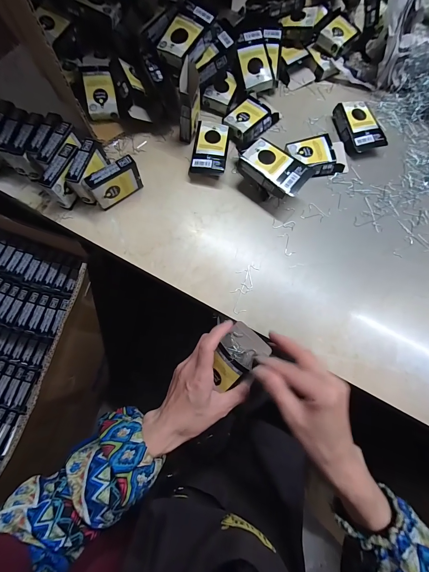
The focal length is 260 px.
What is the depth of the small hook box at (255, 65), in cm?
43.3
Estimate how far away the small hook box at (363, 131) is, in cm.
44.0
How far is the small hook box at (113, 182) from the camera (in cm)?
37.5
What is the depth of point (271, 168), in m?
0.37
